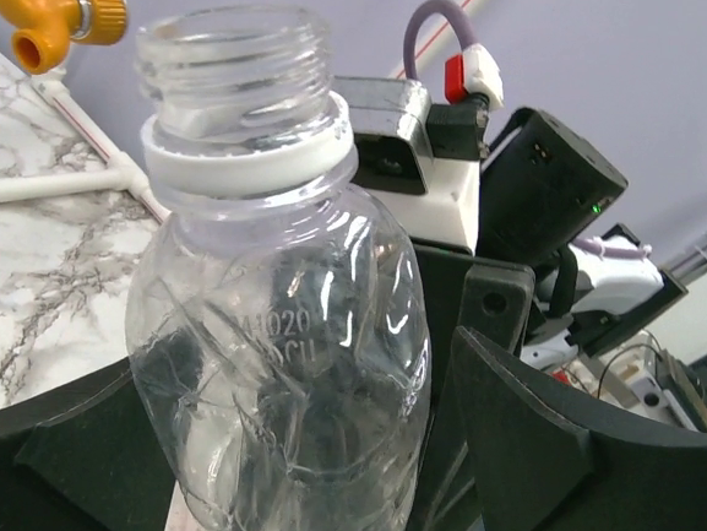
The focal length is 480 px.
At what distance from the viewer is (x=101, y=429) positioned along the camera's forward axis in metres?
0.089

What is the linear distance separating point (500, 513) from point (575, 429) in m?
0.045

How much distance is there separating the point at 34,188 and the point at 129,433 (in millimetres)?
562

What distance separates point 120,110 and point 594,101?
702mm

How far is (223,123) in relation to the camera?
0.072 metres

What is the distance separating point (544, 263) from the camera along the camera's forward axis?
272 mm

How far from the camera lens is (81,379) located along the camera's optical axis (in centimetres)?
10.0

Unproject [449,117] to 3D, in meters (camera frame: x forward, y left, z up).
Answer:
(0.159, -0.031, 0.049)

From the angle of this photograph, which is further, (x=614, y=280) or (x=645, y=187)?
(x=645, y=187)

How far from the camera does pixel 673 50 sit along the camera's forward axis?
2.063ft

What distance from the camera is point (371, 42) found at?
667 millimetres

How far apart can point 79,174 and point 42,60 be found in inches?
16.87

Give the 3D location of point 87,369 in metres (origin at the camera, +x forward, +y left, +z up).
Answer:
(0.466, 0.263, -0.103)

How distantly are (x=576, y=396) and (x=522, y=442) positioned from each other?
13mm

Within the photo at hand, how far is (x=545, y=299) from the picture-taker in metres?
0.293

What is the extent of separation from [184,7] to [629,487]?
0.777 meters

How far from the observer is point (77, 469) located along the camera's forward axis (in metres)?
0.081

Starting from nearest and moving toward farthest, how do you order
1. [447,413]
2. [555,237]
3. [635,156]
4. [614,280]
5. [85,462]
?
[85,462]
[447,413]
[555,237]
[614,280]
[635,156]

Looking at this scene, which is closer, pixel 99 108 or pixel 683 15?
pixel 683 15

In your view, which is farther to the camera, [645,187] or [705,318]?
[705,318]

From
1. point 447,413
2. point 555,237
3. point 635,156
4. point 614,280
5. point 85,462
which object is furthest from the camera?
point 635,156

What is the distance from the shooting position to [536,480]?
0.085 meters

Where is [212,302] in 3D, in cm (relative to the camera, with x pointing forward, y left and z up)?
(8.8, 2.6, -0.7)
